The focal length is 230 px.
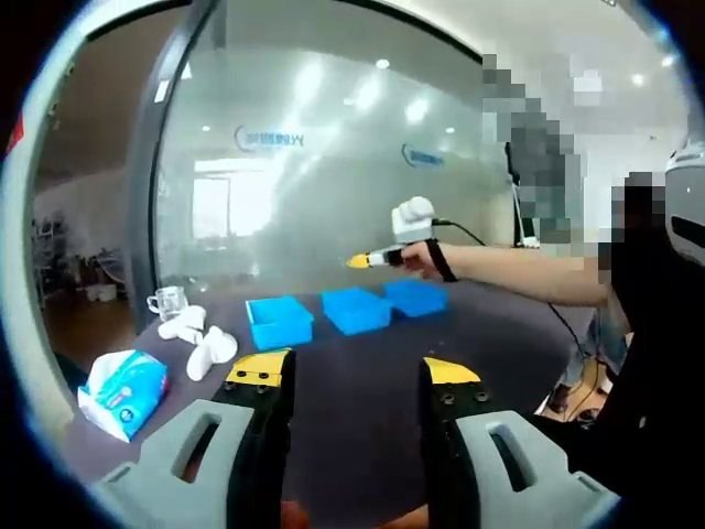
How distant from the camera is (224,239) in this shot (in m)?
0.658

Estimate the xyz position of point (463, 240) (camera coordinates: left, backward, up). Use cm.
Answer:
(-51.0, -106.1, 8.8)

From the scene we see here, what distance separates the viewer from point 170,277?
587 mm

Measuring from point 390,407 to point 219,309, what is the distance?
0.576 m

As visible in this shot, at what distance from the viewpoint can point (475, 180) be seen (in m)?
1.053

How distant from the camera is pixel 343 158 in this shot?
778 mm

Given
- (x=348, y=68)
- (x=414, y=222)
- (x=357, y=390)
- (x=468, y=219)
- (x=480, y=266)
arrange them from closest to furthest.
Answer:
1. (x=357, y=390)
2. (x=480, y=266)
3. (x=414, y=222)
4. (x=348, y=68)
5. (x=468, y=219)

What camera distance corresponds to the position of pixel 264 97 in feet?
2.086

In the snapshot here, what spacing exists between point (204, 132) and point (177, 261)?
442 millimetres

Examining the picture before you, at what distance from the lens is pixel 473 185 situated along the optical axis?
1049 mm

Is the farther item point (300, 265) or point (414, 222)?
point (300, 265)

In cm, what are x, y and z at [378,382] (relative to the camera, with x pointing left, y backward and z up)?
(-2.9, -30.8, -18.3)

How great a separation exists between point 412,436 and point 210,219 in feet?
2.491

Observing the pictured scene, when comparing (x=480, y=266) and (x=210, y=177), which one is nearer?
(x=480, y=266)

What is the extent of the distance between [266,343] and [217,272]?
1.353 ft

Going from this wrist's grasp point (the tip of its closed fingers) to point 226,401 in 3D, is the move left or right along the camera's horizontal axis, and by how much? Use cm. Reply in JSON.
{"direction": "left", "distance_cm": 4.4}

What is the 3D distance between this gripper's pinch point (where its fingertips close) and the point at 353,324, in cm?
35.1

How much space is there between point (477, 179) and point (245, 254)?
1.128 m

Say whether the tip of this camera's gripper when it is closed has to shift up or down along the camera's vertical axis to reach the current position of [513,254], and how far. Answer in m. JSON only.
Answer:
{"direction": "up", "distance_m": 0.058}

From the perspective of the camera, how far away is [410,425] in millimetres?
214

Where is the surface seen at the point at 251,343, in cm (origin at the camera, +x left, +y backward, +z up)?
(21.7, -41.5, -17.1)

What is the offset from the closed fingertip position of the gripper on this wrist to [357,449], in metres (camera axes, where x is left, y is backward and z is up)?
(-0.001, -0.059, -0.147)

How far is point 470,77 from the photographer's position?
1.000 m

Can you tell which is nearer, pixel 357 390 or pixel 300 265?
pixel 357 390

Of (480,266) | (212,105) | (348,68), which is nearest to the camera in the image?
(480,266)

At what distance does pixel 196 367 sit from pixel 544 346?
23.88 inches

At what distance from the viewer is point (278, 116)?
2.187ft
